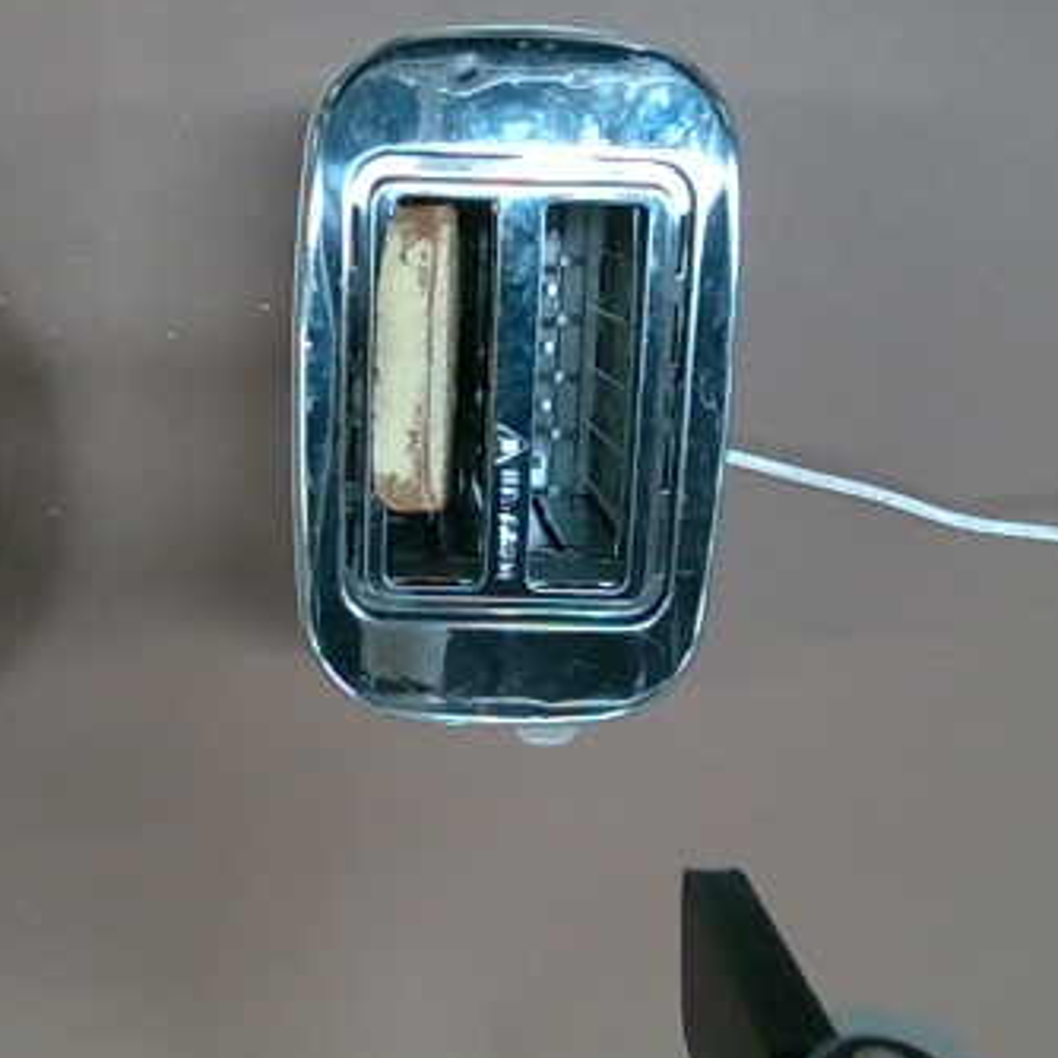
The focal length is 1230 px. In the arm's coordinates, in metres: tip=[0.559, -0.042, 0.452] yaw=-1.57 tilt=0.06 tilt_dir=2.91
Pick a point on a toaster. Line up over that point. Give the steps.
Toaster: pixel (517, 229)
Going straight down, the gripper lands at: (376, 478)
Error right in the picture ~ 0.049 m
Error up in the picture ~ 0.086 m
Picture right, in the arm's axes = (cos(yaw), sin(yaw)) = (cos(-1.57), sin(-1.57)) = (0.001, -1.000)
Picture up, in the arm's axes = (-sin(yaw), cos(yaw)) = (1.000, 0.001)
Move = error right * picture right + error up * picture up = 0.049 * (0.001, -1.000) + 0.086 * (1.000, 0.001) = (0.086, -0.049) m
Target = tip + move = (0.559, -0.042) + (0.086, -0.049) = (0.645, -0.091) m
Length of the move = sqrt(0.086**2 + (-0.049)**2) = 0.099 m
Lined up to begin with (within 0.02 m)? 0.099 >= 0.02, so no
